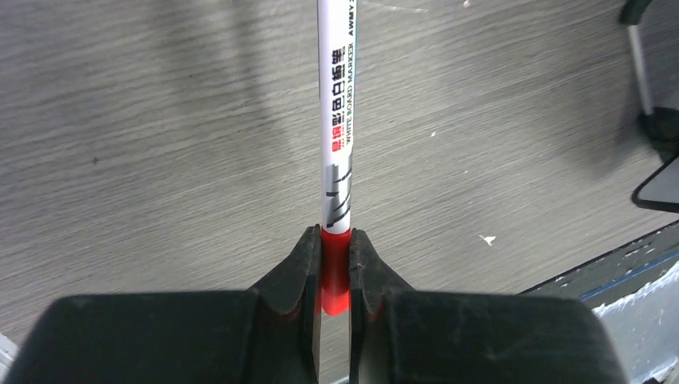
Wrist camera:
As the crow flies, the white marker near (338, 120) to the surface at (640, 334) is 71.1 cm.
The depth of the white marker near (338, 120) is 9.9 cm.
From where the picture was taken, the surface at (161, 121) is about 16.1 cm away.
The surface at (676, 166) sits 27.2 cm from the camera.
